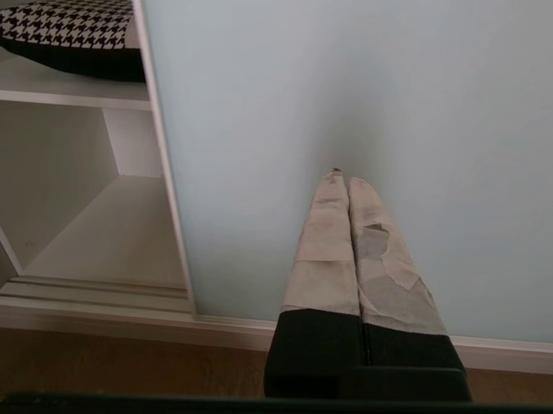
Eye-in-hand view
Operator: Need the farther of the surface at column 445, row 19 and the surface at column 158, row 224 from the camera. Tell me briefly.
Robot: The surface at column 158, row 224, it's more distant.
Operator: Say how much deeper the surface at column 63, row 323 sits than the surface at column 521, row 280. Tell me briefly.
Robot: 228 millimetres behind.
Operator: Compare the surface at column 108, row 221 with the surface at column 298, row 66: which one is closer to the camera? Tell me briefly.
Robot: Looks like the surface at column 298, row 66.
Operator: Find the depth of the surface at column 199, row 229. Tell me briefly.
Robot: Approximately 657 millimetres.
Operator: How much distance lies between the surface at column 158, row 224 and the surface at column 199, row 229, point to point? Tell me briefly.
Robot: I'd say 416 millimetres.
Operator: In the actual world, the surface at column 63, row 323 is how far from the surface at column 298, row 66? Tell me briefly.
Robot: Looks like 751 millimetres.
